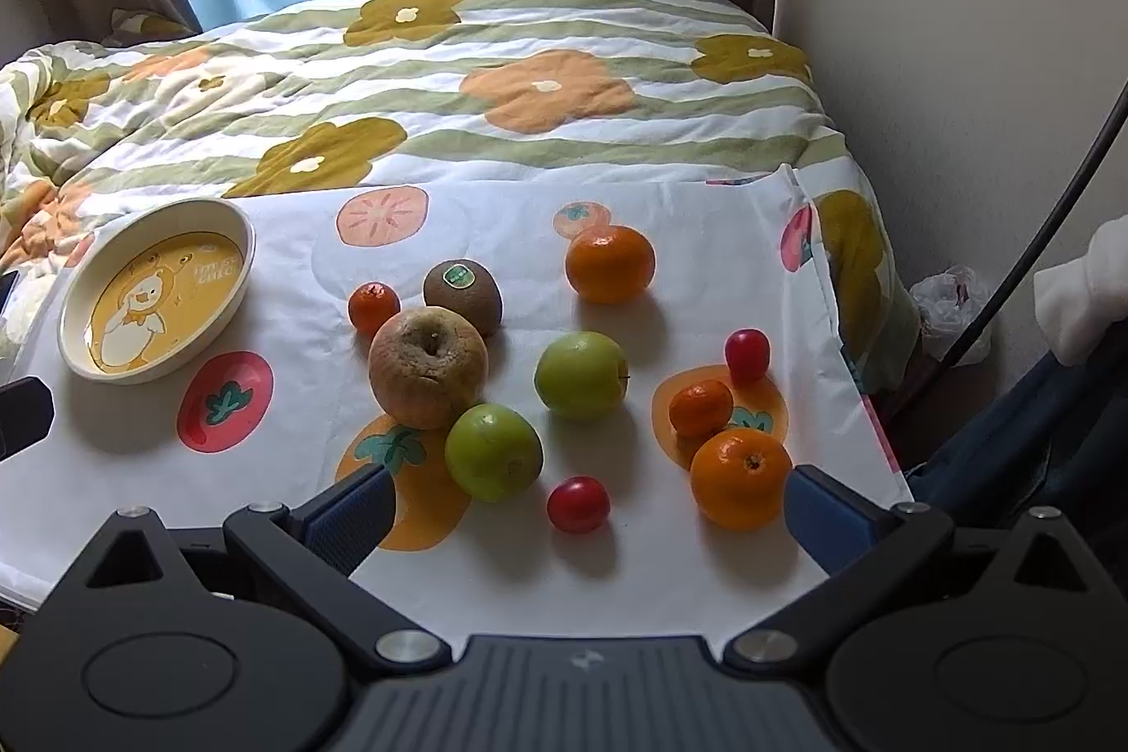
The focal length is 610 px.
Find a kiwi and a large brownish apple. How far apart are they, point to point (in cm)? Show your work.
Kiwi: at (463, 291), depth ≈ 39.6 cm
Large brownish apple: at (428, 367), depth ≈ 33.0 cm
Offset in the image plane ≈ 4.6 cm
Depth offset = 39.6 - 33.0 = 6.6 cm
Straight-line distance = sqrt(offset in the image plane^2 + depth offset^2) = sqrt(4.6^2 + 6.6^2) = 8.0 cm
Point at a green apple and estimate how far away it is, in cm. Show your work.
Pixel: (493, 451)
Edge pixels: (461, 416), (524, 490)
Size in pixels = sqrt((524 - 461)^2 + (490 - 416)^2) = 97 px
Actual size ≈ 5.3 cm
Depth = focal length * actual size / size in pixels = 610 * 5.3 / 97 = 33.3 cm
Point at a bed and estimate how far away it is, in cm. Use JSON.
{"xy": [495, 69], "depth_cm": 101.5}
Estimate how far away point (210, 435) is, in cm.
35.6
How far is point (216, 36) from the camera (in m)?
1.157
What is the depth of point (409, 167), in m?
0.815
